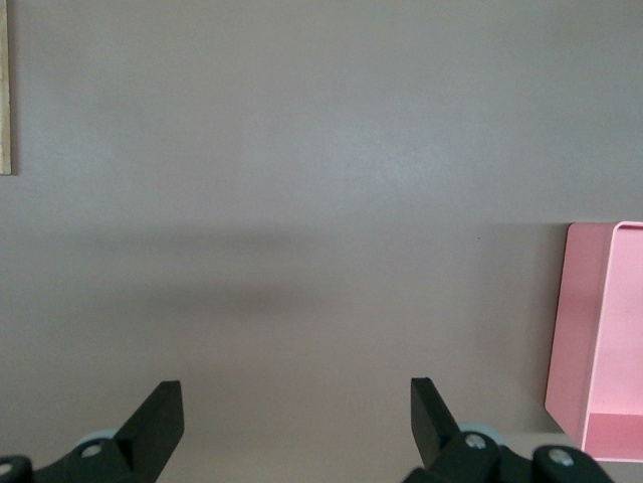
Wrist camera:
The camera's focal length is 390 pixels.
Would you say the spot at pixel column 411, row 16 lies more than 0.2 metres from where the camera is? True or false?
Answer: True.
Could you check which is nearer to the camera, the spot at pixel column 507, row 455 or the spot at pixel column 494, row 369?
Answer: The spot at pixel column 507, row 455, it seems.
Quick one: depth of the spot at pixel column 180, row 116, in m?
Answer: Its depth is about 0.549 metres.
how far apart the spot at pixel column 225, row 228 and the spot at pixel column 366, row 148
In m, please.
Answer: About 0.235 metres apart.
